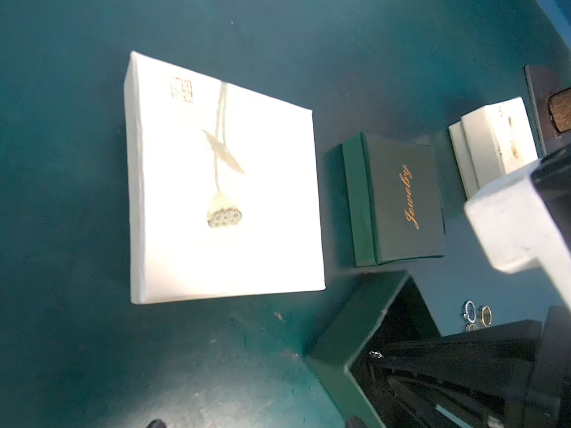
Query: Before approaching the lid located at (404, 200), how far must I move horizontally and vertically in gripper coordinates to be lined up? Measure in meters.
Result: Right 0.101m, then up 0.025m
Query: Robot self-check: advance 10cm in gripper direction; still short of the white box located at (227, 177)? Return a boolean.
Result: False
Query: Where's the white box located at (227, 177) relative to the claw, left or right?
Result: Left
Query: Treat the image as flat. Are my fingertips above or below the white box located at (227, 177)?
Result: Below
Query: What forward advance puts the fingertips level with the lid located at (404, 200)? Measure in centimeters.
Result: 13.1cm
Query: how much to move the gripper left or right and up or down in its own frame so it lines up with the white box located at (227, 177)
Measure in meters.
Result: Left 0.012m, then up 0.058m
